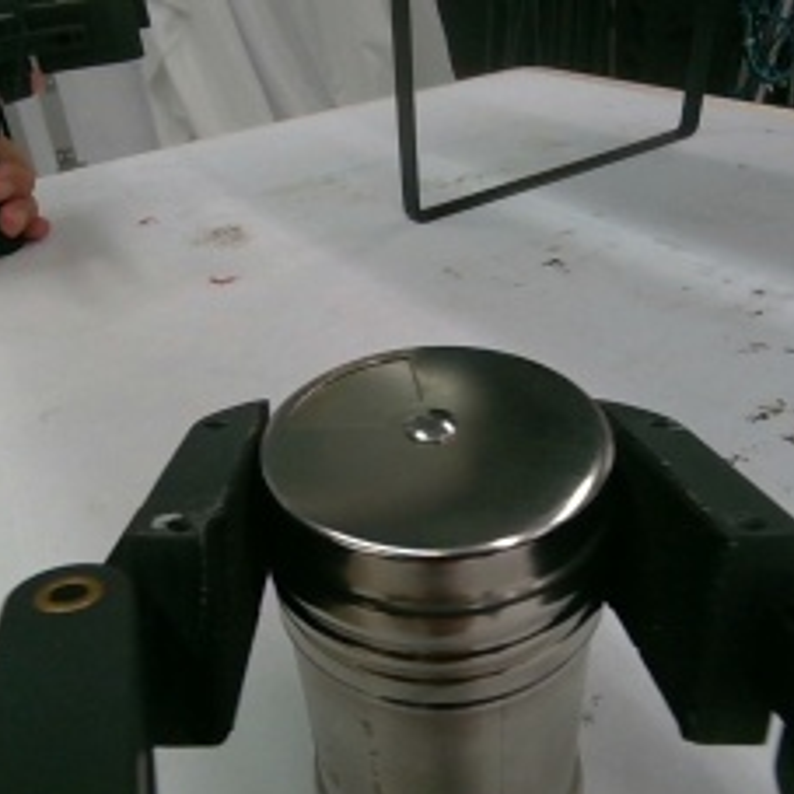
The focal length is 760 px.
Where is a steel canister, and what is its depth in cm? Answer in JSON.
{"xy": [435, 578], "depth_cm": 7.2}
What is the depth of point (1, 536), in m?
0.198
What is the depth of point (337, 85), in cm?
183.1
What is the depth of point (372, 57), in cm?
181.8
